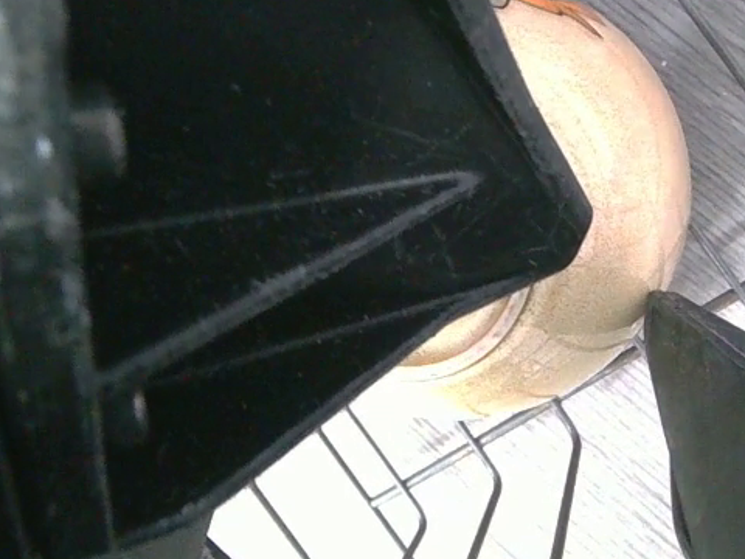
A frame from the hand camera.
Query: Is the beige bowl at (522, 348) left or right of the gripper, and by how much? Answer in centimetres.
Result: 1.6 centimetres right
